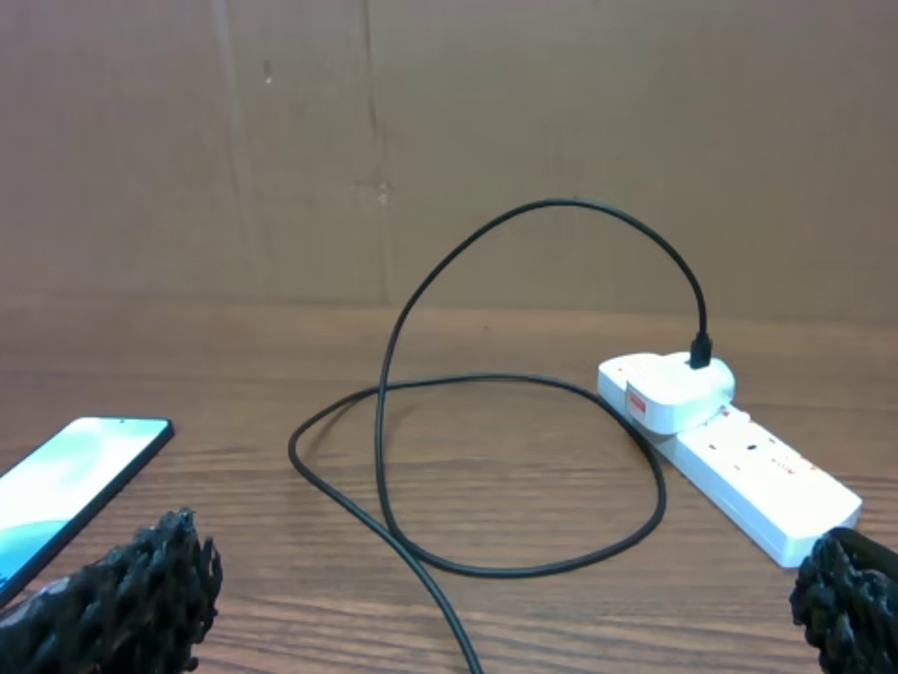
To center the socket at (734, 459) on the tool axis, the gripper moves 128 millimeters right and 151 millimeters down.
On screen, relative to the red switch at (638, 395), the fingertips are lower.
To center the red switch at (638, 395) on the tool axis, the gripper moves 74 millimeters right and 130 millimeters down.
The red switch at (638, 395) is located 311 millimeters from the end effector's fingertips.
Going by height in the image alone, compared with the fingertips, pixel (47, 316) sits higher.
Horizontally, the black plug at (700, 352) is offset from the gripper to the right.
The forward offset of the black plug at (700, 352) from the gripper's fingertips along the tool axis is 285 millimeters.
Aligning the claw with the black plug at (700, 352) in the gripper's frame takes 115 millimeters right and 104 millimeters down.
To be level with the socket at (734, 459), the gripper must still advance 233 millimeters.
